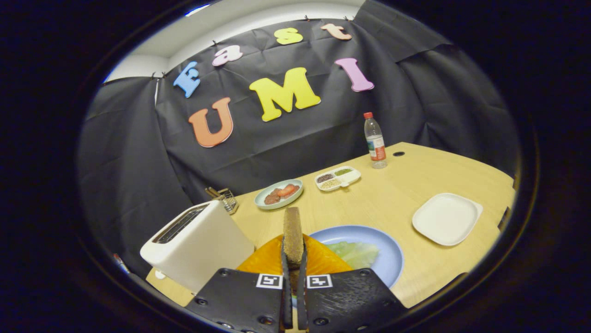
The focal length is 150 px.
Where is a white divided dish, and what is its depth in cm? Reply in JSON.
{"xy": [349, 177], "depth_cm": 51.7}
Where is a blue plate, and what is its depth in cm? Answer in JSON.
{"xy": [388, 264], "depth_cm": 13.8}
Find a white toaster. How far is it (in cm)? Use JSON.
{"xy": [200, 244], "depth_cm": 14.7}
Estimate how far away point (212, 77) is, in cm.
68.8
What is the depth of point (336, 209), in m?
0.371
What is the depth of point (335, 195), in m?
0.458
